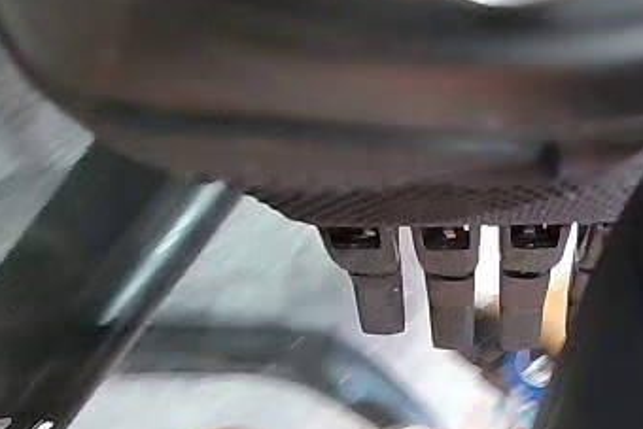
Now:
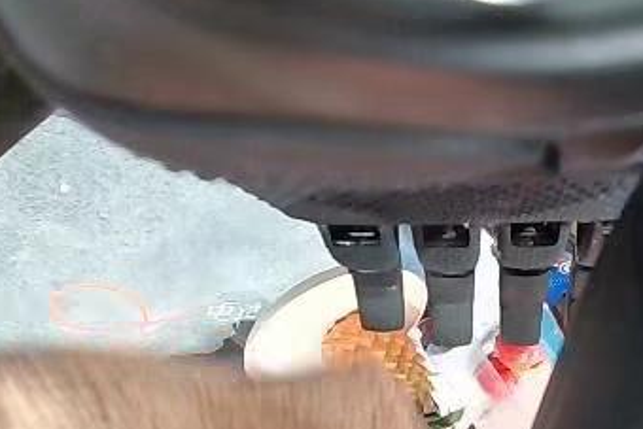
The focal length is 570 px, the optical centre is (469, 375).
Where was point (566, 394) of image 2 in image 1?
on the gripper
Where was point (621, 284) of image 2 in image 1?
on the gripper
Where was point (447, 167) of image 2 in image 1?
on the gripper
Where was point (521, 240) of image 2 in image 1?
on the gripper
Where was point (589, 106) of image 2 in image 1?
on the gripper
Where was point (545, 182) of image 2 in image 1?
on the gripper
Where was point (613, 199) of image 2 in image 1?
on the gripper
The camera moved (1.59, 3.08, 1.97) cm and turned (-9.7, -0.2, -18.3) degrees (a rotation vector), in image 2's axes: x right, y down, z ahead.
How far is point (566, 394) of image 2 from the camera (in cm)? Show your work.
Same point in image 1: it moves with the camera, so can't triangulate
Depth by eye ≈ 7.2 cm
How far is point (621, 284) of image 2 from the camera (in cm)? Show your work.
Same point in image 1: it moves with the camera, so can't triangulate
Depth by eye ≈ 6.3 cm
